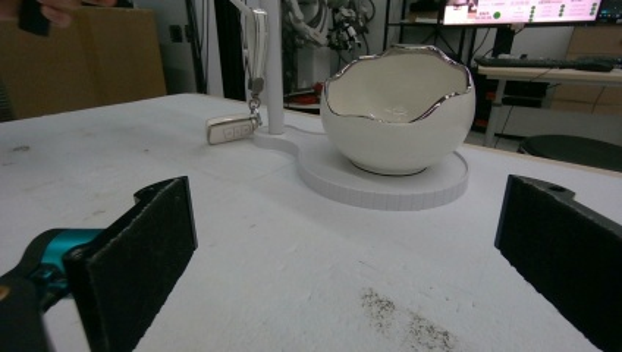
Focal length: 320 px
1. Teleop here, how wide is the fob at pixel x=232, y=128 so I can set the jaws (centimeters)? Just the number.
3.0
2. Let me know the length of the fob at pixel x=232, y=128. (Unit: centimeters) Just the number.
6.9
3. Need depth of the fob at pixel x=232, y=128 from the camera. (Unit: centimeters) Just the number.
40.6
